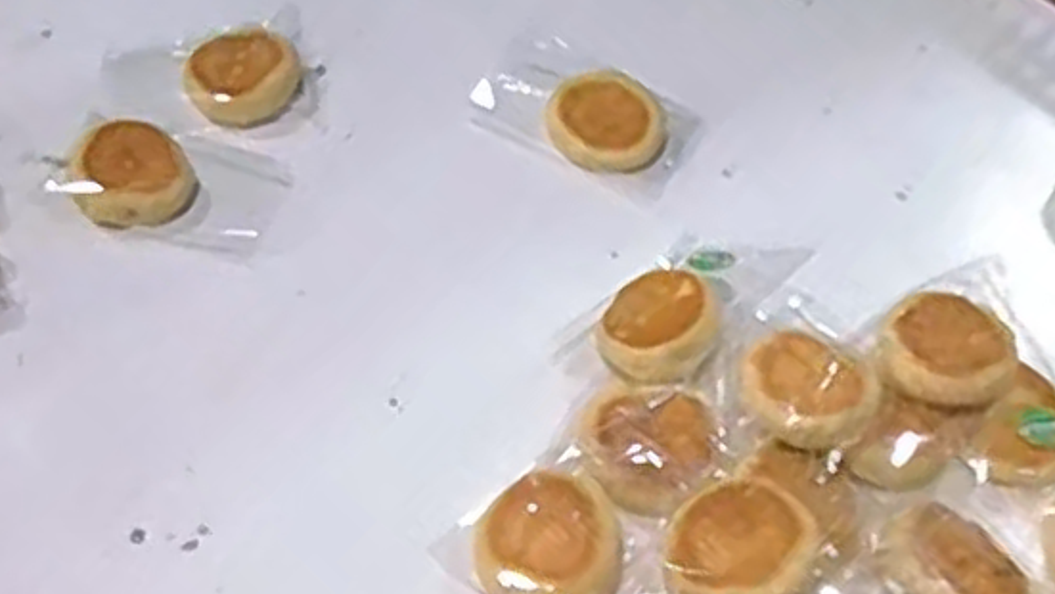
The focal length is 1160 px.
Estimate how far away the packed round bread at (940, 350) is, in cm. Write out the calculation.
Endpoints: (876, 353), (1019, 353)
Physical size ≈ 10.4 cm
Size in pixels = 1019 - 876 = 143 px
Depth = focal length * physical size / size in pixels = 1160 * 10.4 / 143 = 84.4 cm
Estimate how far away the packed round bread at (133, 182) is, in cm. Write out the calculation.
Endpoints: (68, 175), (197, 175)
Physical size ≈ 10.7 cm
Size in pixels = 197 - 68 = 129 px
Depth = focal length * physical size / size in pixels = 1160 * 10.7 / 129 = 96.2 cm
